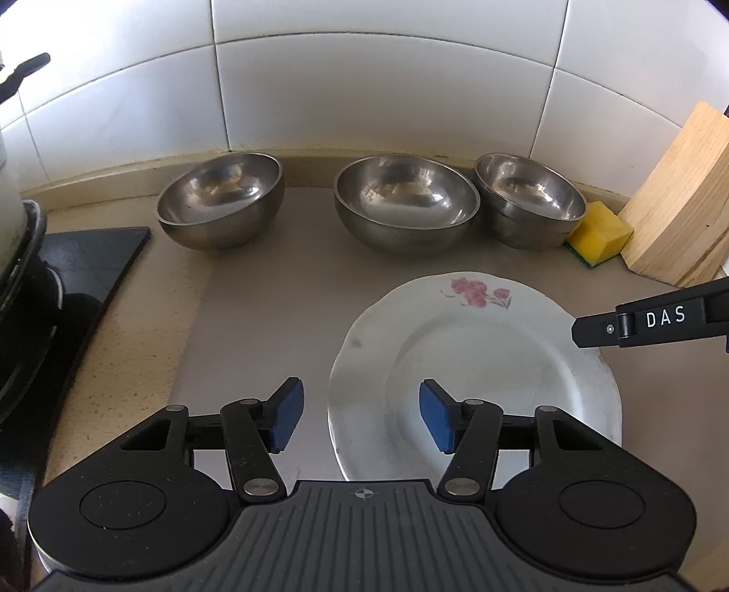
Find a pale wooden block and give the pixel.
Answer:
(679,205)

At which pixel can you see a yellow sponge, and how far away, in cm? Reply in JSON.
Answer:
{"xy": [599, 232], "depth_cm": 26.2}

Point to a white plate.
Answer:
(479,364)

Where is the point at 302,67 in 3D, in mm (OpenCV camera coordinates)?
(-58, -222, 252)

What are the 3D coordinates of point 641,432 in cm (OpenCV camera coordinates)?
(20.3, 9.3, 17.2)

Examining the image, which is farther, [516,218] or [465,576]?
[516,218]

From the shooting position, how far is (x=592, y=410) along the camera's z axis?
153 mm

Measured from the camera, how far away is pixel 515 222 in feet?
0.814

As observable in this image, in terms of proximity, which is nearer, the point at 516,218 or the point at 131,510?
the point at 131,510

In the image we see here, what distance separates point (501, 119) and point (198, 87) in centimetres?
30.9

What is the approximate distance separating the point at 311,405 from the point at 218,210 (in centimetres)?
19.5

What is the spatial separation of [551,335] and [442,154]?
0.770 feet

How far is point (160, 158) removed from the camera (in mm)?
319

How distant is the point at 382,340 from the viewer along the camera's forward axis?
0.188m

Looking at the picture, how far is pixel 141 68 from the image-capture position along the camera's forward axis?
22.6cm

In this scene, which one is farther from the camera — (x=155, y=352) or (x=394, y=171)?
(x=394, y=171)

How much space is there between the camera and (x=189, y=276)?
25.7 centimetres

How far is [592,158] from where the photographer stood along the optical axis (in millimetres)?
298

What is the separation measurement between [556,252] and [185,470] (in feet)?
1.122

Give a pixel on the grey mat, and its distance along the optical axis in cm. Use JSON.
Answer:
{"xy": [274, 319], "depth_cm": 23.2}

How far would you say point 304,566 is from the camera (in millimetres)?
40
